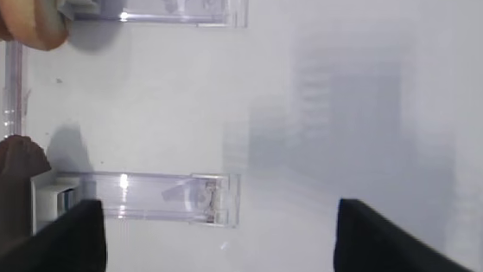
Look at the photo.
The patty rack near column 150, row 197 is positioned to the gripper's left.
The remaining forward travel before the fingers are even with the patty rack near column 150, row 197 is 179 mm.
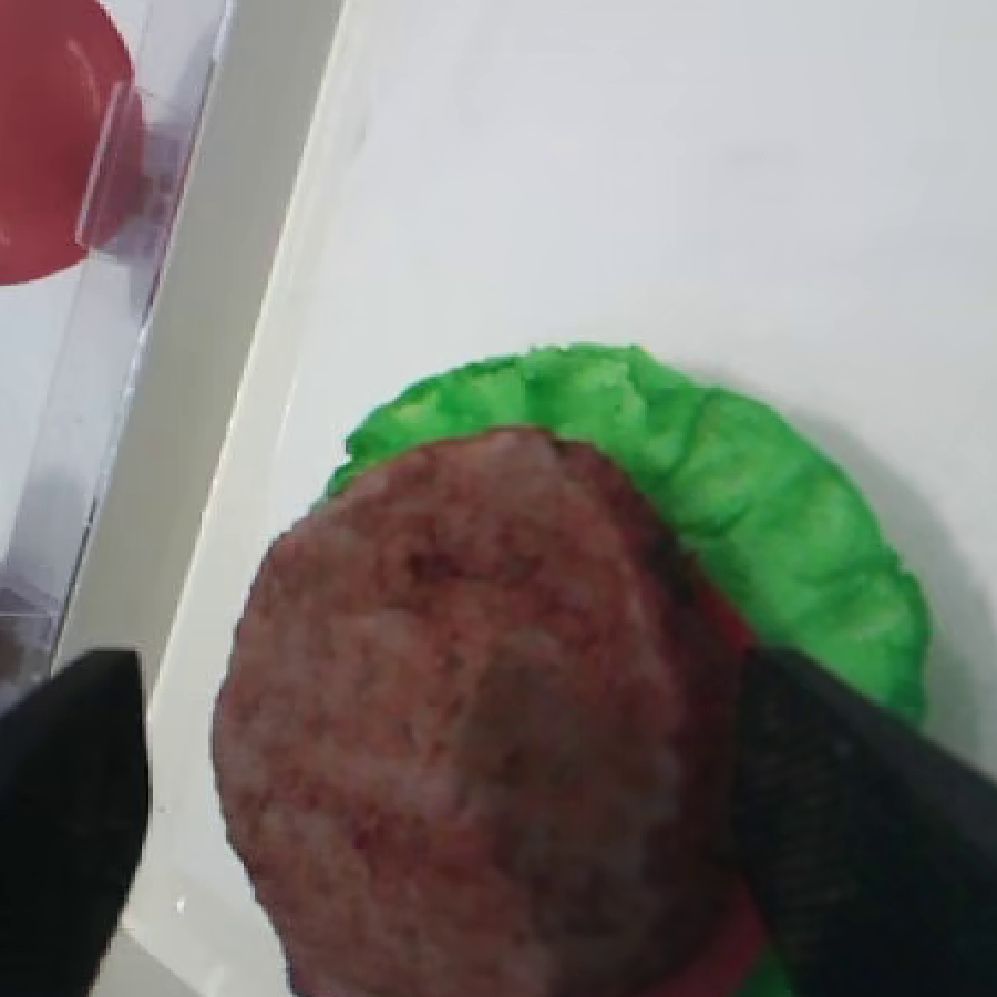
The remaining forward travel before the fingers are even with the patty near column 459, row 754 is 28 mm.
